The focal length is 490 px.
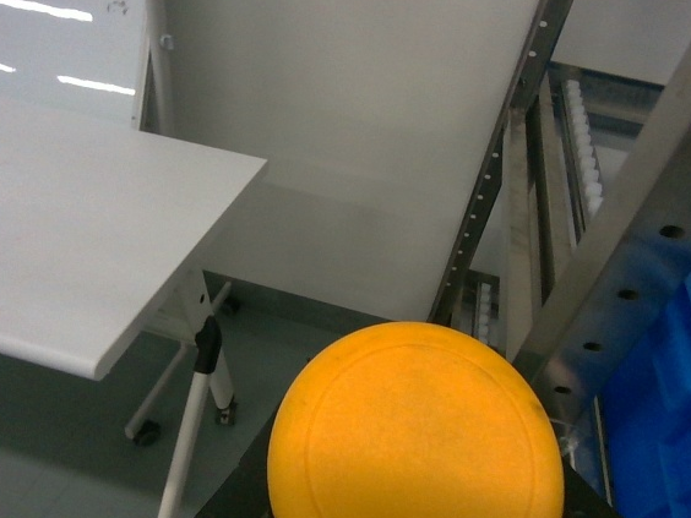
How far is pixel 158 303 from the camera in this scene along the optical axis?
1.870ft

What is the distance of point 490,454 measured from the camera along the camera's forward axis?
66mm

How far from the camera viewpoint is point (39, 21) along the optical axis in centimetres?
88.0

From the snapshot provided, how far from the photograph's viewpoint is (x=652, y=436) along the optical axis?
34.1cm

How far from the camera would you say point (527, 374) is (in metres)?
0.403

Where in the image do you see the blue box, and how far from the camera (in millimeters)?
[678, 408], 302 millimeters

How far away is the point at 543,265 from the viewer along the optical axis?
0.607 meters

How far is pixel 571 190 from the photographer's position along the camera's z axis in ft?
2.564

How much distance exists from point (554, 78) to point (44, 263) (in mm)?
960

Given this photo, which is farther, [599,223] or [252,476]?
[599,223]

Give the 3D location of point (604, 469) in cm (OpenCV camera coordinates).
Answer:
(20.9, 17.0, 38.9)

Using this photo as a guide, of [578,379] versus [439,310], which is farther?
[439,310]

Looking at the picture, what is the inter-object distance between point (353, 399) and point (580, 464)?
1.328 feet

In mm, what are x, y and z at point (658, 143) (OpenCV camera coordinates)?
(178, -66, 280)

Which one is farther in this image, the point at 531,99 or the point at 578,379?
the point at 531,99

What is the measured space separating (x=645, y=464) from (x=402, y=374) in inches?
14.27

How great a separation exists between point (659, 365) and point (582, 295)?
0.073 meters

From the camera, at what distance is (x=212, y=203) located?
721 millimetres
